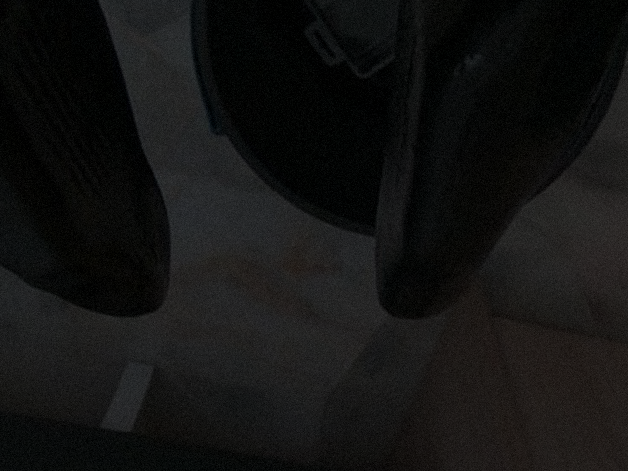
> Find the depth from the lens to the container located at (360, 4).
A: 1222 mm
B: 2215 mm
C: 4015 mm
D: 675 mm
D
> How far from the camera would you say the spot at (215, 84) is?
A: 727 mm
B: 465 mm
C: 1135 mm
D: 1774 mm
B
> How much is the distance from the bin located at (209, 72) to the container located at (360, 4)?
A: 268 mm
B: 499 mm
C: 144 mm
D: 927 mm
A
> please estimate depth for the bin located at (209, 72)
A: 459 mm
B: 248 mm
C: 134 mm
A
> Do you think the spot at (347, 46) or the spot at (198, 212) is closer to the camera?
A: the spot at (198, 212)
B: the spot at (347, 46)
B
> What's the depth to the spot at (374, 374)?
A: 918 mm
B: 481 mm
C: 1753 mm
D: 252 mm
A
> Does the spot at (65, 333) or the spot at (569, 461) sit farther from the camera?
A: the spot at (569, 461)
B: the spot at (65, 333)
B
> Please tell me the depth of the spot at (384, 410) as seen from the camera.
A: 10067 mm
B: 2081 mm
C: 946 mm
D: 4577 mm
C
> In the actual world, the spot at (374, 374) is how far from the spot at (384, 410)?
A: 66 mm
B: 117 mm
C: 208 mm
A
